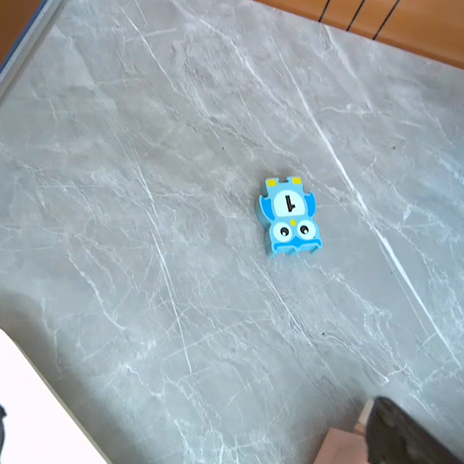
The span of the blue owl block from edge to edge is 0.05 meters.
